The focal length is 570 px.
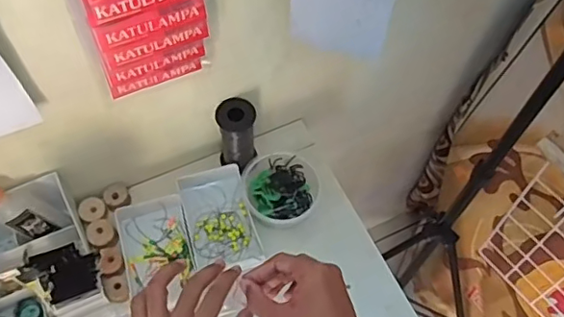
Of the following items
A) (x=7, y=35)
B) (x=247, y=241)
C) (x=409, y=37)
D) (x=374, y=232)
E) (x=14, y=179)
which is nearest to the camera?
(x=7, y=35)

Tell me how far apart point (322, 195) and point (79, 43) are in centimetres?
35.2

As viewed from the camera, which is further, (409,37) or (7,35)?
(409,37)

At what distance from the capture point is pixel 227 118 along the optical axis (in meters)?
0.685

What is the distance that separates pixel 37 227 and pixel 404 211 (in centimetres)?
100.5

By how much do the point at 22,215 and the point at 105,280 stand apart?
4.74 inches

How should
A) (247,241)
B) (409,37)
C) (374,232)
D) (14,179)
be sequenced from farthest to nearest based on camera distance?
1. (374,232)
2. (409,37)
3. (247,241)
4. (14,179)

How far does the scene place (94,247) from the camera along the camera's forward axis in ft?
2.293

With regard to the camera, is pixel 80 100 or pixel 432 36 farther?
pixel 432 36

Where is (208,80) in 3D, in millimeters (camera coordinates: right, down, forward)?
(-83, -89, 639)

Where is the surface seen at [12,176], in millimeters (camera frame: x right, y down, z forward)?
(-301, 20, 635)

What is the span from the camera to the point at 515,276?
3.081 feet

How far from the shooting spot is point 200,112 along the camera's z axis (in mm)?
684

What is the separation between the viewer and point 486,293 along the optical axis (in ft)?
3.847

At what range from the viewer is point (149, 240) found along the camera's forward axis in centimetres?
71.7

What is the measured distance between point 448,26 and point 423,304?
79.0cm

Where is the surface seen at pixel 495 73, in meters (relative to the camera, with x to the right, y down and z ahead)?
(0.328, -0.131, 0.871)

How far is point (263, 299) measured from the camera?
1.672ft

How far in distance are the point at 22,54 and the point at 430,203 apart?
97.5 centimetres

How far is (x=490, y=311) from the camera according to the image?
1168 millimetres

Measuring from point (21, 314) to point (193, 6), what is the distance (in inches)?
16.63

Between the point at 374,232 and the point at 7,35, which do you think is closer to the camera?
the point at 7,35

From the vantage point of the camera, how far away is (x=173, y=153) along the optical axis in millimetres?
736
